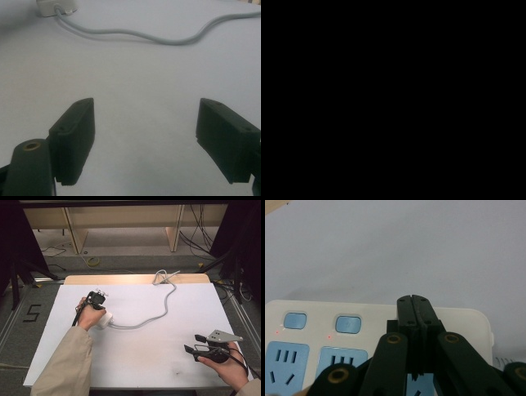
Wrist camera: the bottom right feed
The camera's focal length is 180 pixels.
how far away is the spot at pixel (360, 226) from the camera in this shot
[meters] ~0.181 meters.
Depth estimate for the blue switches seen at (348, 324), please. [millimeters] ~122 millimeters.
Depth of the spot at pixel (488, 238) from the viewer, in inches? ~6.1 inches.
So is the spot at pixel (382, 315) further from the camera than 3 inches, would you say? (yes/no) Yes.
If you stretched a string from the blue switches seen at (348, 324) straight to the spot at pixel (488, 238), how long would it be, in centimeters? ~14.0 centimeters.
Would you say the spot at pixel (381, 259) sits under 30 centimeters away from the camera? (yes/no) Yes.
